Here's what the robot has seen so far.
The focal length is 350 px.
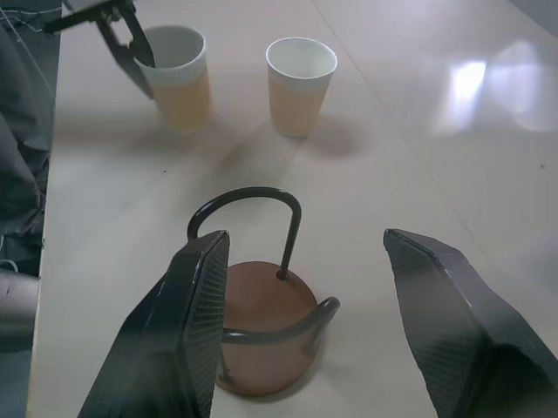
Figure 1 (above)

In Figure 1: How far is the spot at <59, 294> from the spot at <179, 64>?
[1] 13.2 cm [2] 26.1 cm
[2] 26.1 cm
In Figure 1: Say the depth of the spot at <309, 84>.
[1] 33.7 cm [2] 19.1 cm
[1] 33.7 cm
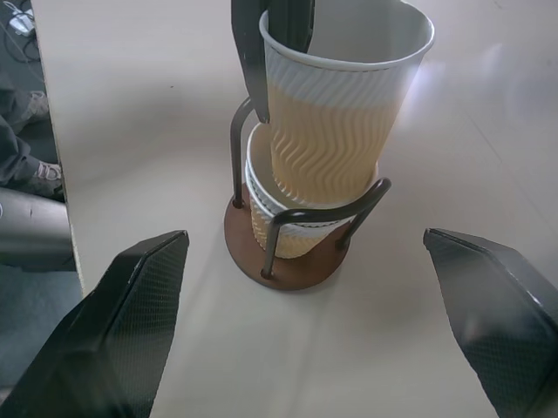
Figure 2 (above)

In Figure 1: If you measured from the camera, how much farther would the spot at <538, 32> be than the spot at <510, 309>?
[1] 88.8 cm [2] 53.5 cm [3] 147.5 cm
[2] 53.5 cm
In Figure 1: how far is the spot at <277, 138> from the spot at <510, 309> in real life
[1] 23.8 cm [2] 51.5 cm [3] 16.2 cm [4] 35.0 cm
[4] 35.0 cm
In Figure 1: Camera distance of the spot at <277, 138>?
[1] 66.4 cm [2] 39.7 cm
[2] 39.7 cm
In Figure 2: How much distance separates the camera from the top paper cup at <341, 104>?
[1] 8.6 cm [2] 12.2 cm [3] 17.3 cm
[2] 12.2 cm
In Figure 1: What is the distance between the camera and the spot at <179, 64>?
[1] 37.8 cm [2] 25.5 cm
[1] 37.8 cm
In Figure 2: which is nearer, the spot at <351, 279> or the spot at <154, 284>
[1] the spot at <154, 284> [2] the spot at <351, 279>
[1] the spot at <154, 284>
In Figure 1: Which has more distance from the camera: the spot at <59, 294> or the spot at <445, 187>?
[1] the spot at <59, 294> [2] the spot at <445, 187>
[2] the spot at <445, 187>
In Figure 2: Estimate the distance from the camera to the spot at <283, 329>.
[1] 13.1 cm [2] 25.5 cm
[2] 25.5 cm
